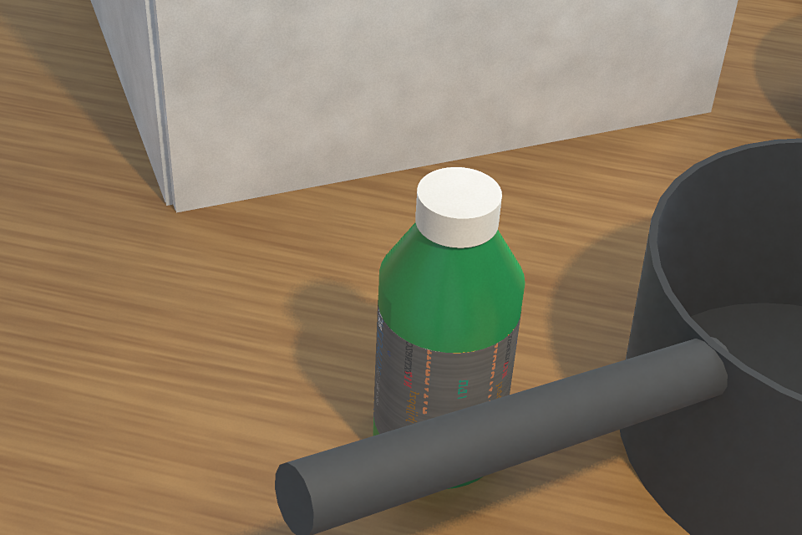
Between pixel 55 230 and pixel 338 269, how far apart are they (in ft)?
0.47

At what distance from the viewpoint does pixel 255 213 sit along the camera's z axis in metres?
0.63

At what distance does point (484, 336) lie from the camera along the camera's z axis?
0.45 metres

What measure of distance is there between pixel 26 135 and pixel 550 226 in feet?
0.94

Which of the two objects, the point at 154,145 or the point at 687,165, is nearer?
the point at 154,145

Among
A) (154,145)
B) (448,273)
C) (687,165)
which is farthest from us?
(687,165)

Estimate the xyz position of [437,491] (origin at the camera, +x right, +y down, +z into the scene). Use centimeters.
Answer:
(1.1, 6.7, 37.1)

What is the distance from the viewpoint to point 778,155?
53.5 cm

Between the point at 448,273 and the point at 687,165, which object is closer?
the point at 448,273

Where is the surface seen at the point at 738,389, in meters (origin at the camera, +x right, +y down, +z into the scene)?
(0.117, 0.043, 0.432)

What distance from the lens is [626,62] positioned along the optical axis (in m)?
0.67

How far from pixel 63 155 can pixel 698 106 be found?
357 mm

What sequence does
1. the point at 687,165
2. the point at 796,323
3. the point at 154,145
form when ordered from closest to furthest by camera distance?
the point at 796,323
the point at 154,145
the point at 687,165

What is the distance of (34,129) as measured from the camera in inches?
26.79

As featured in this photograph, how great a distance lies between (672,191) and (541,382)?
0.348ft

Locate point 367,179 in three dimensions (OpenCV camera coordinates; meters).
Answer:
(-0.018, -0.047, 0.659)

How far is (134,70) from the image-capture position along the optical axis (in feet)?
2.12

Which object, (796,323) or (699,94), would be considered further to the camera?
(699,94)

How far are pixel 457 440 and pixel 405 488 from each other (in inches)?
0.89

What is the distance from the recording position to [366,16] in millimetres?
597

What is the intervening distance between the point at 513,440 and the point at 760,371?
216 millimetres

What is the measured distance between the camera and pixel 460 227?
16.91 inches

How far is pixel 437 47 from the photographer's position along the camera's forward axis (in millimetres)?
623
